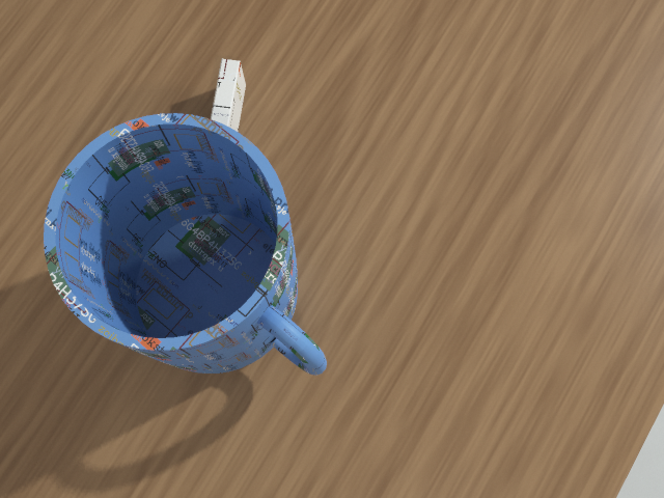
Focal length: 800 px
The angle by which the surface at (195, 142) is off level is 90°.
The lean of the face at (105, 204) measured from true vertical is 0°.
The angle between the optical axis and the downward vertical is 14°.
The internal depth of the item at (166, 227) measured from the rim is 12.8 cm.
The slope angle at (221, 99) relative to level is 1°.
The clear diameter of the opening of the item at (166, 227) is 9.0 cm.
